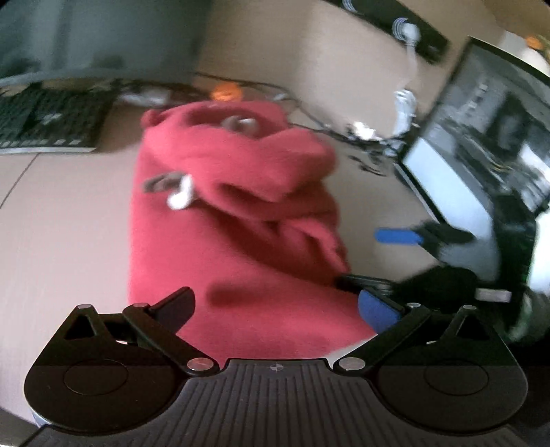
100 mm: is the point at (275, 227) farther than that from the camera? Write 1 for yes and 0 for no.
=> 1
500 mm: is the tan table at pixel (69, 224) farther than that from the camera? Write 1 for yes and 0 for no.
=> 0
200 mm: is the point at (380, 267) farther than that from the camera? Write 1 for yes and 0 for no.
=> 1
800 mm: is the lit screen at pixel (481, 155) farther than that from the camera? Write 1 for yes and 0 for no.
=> 0
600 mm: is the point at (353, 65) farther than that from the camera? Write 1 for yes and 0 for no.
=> 0
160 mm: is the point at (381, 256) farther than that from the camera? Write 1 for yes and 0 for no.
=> 1
